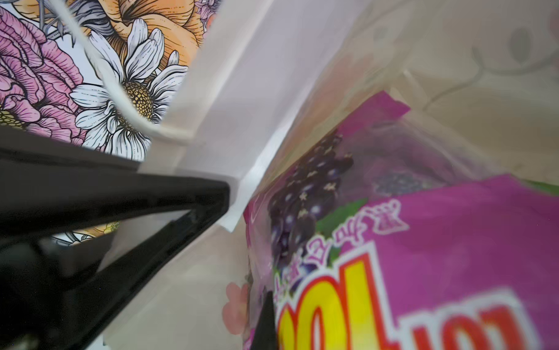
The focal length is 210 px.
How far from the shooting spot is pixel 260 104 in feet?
0.26

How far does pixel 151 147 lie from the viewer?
0.233ft

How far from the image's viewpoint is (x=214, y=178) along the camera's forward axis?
0.09 meters

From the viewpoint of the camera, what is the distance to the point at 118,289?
0.245ft

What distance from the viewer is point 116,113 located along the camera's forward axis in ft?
1.52

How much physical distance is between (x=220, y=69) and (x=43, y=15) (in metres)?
0.52

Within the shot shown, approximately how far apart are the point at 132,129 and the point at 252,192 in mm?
527

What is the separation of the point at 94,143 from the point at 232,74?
1.782 ft

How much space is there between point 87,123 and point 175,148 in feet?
1.69

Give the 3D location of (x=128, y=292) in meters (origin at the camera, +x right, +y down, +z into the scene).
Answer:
(-0.057, 0.041, 0.076)

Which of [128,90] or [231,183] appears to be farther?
[128,90]

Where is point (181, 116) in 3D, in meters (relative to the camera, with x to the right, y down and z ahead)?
(-0.033, -0.018, 0.070)

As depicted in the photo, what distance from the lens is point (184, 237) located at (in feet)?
0.29

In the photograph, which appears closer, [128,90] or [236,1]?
[236,1]

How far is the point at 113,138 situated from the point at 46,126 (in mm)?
103

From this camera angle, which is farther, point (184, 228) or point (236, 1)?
point (184, 228)

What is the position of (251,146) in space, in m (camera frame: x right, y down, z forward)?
(-0.012, -0.011, 0.092)

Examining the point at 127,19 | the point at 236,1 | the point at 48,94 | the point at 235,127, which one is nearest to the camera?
the point at 236,1

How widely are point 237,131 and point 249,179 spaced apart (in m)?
0.03

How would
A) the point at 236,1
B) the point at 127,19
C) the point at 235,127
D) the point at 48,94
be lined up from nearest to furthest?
the point at 236,1
the point at 235,127
the point at 48,94
the point at 127,19

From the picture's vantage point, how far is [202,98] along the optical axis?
2.73 inches

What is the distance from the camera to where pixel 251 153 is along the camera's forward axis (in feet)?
0.31

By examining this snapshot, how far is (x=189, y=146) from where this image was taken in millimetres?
77
